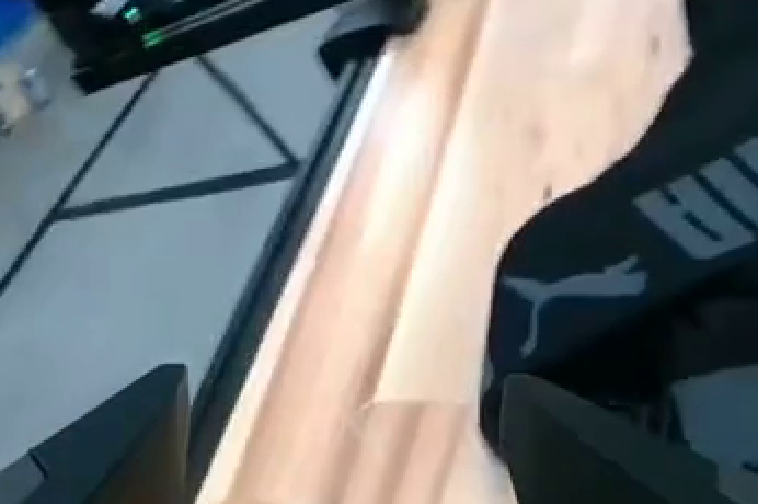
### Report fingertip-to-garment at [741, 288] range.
Approx. 9.5 cm

